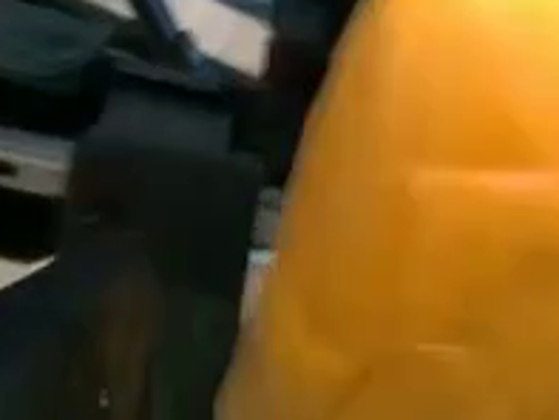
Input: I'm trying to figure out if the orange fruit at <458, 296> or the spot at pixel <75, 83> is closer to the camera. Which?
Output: orange fruit at <458, 296>
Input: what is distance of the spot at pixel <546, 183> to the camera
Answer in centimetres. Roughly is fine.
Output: 9
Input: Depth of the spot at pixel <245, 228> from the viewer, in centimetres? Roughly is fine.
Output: 14
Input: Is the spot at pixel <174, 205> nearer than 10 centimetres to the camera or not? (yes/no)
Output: no
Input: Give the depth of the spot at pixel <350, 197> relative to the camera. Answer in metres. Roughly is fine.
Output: 0.09
